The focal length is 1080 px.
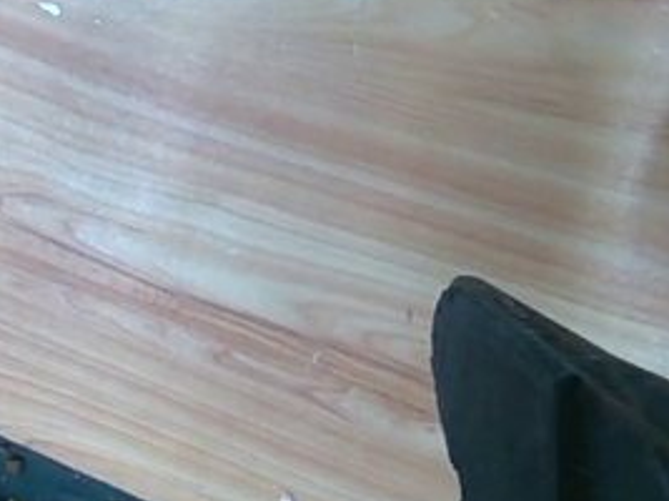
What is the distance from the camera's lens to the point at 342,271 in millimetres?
314

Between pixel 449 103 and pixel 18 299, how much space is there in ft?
0.479

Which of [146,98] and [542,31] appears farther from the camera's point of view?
[146,98]

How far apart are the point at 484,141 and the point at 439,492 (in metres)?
0.101

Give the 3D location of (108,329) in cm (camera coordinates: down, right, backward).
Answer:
(2.4, -7.0, -32.9)

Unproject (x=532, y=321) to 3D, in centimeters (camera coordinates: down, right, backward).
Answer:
(0.7, 2.1, -12.3)

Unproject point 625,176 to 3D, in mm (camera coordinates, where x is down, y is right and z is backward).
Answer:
(-20, 75, -296)

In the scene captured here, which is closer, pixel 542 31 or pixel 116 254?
pixel 542 31

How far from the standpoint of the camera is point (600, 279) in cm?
30.3

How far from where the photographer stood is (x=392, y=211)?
12.13 inches

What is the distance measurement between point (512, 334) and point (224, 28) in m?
0.207

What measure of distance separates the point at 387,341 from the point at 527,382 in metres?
0.203

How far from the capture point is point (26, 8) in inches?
12.39

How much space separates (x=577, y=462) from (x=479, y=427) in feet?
0.096

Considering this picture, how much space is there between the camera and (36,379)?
1.106 feet

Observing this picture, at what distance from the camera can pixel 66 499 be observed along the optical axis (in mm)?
366

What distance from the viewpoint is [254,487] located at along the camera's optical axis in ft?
1.086

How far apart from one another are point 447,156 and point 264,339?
2.98 inches

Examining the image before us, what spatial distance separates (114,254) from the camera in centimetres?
32.5

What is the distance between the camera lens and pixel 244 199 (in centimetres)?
31.4
